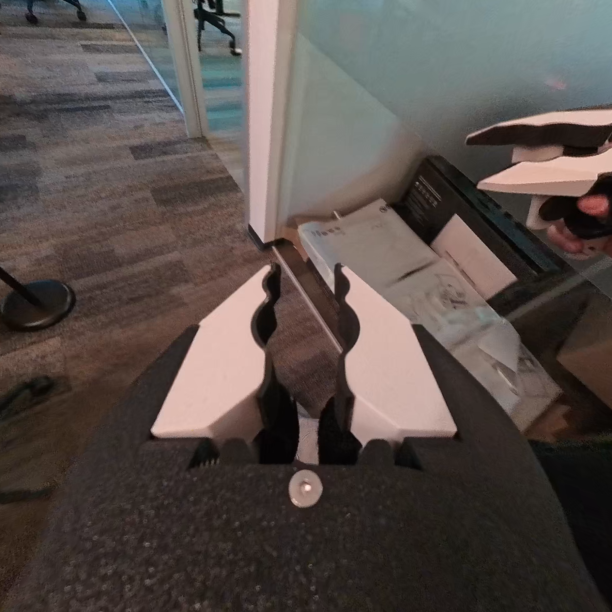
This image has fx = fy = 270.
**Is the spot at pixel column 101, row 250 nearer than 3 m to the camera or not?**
Yes.

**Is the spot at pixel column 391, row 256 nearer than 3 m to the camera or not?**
Yes.

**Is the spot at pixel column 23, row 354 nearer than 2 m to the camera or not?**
Yes.

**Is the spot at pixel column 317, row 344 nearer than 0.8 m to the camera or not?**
No.

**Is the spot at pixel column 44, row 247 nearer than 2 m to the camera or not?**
Yes.

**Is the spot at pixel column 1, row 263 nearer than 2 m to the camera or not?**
Yes.

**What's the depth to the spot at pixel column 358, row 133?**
The spot at pixel column 358, row 133 sits about 1.18 m away.

